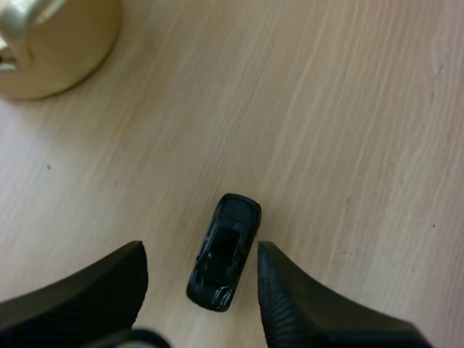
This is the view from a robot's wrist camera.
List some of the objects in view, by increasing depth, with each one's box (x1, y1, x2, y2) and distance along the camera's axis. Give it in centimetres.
- gold metal mug: [0, 0, 122, 99]; 15.6 cm
- black toy car: [186, 194, 261, 312]; 15.8 cm

